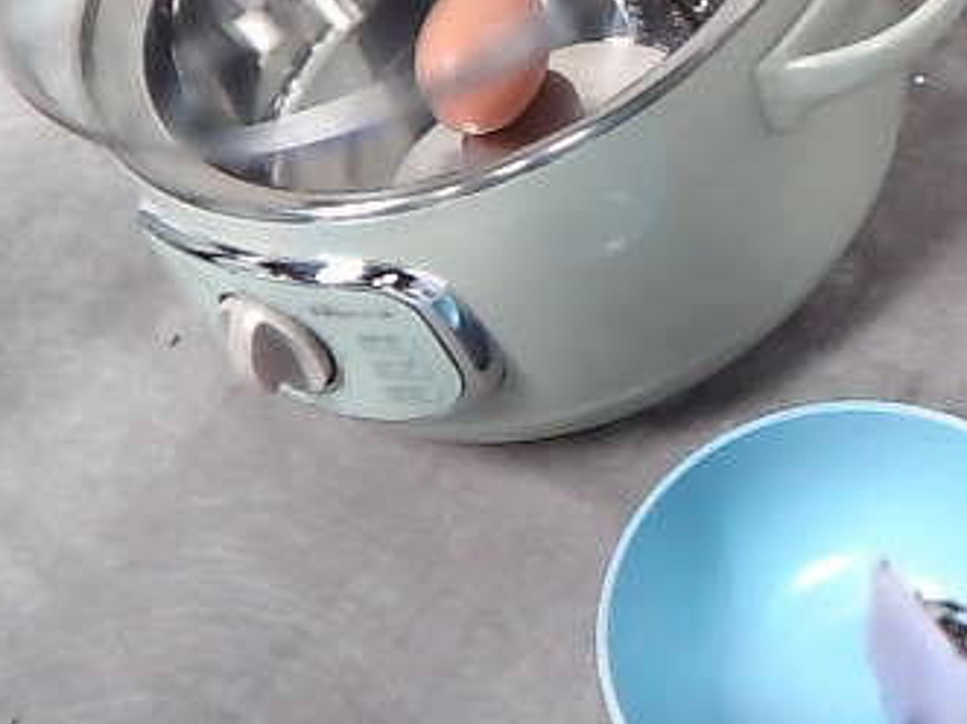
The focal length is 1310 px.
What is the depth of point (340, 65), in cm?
49.3
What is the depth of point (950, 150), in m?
0.441
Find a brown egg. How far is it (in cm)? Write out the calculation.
Position in the image: (483, 51)
Endpoints: (416, 52), (547, 52)
Span in the image = 547 − 416 = 131 px
Real span ≈ 4.3 cm
Depth = focal length × real span / span in the image = 1310 × 4.3 / 131 = 43.0 cm
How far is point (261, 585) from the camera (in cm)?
44.4
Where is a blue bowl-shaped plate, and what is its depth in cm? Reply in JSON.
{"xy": [743, 702], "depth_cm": 35.2}
